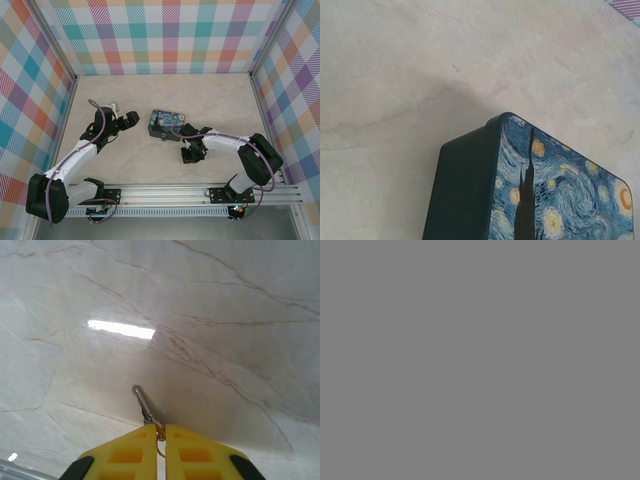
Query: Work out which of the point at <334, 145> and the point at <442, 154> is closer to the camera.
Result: the point at <334, 145>
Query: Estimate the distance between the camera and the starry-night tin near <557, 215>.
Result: about 25.0cm
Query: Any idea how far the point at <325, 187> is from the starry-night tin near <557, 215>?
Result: about 16.2cm
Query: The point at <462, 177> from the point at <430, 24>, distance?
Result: about 16.4cm
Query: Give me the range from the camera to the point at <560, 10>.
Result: about 52.3cm
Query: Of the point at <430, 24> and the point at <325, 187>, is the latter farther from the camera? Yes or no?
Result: no
